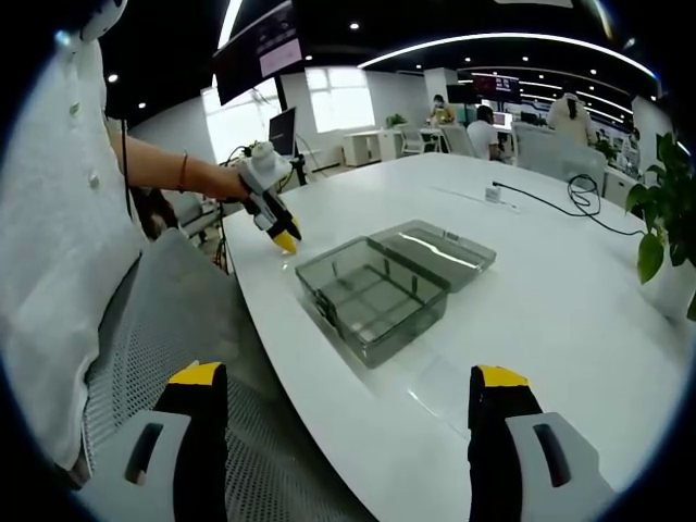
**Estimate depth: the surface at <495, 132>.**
about 1569 millimeters

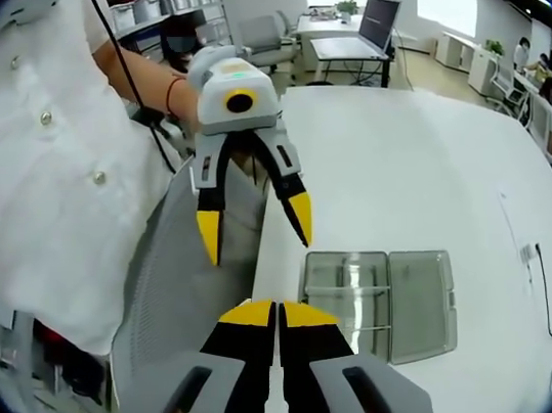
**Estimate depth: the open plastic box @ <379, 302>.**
about 271 millimeters

